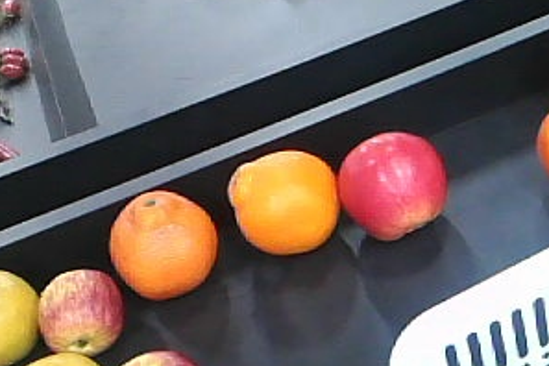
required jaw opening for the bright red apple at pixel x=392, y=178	9.3 cm
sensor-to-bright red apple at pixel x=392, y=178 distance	75.7 cm
